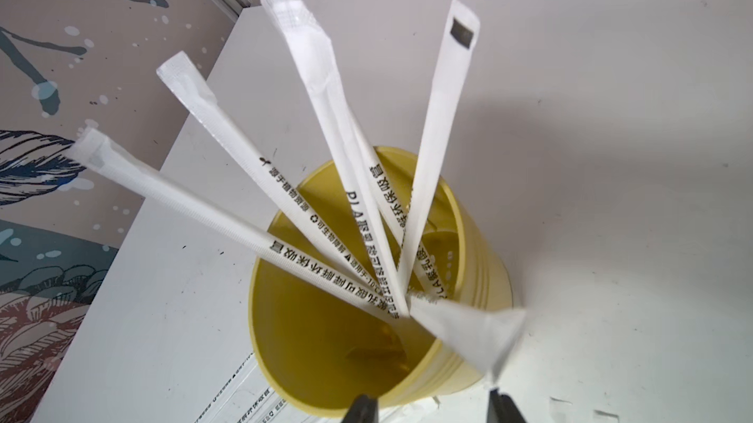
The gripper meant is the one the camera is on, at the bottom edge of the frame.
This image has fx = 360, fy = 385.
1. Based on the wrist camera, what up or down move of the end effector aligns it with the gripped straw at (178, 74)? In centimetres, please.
Up: 6.8 cm
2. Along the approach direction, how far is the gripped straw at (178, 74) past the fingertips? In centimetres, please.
About 10.2 cm
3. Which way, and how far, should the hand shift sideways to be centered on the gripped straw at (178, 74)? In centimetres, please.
Left: 11.3 cm
